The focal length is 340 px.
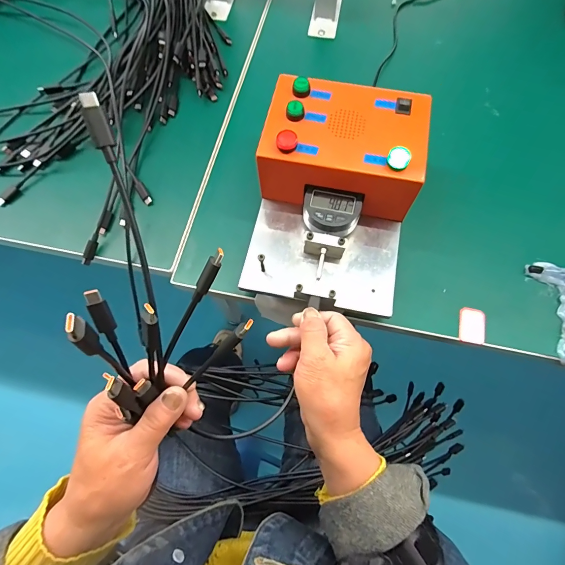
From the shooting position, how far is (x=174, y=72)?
447 mm

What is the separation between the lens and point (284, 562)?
0.222 metres

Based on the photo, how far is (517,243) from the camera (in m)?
0.559

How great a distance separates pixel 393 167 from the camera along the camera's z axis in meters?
0.300

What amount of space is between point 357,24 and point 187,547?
0.649 metres

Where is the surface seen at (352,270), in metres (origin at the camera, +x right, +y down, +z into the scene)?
(0.070, -0.012, 0.337)

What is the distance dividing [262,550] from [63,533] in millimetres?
125

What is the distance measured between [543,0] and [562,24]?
0.158ft

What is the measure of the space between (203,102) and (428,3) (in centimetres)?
38.9

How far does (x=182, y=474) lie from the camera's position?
18.34 inches

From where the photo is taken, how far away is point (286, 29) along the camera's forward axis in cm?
50.8

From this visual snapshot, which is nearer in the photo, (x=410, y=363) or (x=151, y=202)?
(x=151, y=202)

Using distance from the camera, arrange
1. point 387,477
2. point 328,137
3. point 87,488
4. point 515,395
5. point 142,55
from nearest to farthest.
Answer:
1. point 87,488
2. point 387,477
3. point 328,137
4. point 142,55
5. point 515,395

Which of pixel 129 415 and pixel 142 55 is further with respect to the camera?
pixel 142 55

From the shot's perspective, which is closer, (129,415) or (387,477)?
(129,415)

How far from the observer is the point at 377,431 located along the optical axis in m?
0.450

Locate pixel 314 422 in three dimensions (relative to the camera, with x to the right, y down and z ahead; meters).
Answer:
(0.025, 0.107, 0.261)

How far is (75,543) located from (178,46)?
520mm

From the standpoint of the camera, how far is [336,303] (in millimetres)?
327

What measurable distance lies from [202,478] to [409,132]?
48.6cm

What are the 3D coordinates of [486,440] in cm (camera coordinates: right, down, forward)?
(80.2, 62.0, 132.0)

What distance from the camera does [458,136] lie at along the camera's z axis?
1.972 ft

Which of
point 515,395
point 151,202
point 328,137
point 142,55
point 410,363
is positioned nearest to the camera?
point 328,137
